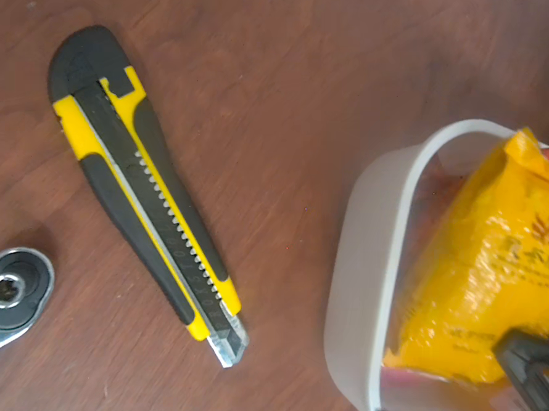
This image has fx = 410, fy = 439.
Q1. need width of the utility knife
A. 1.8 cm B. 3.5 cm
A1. B

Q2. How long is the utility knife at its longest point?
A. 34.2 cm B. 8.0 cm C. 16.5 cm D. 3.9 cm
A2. C

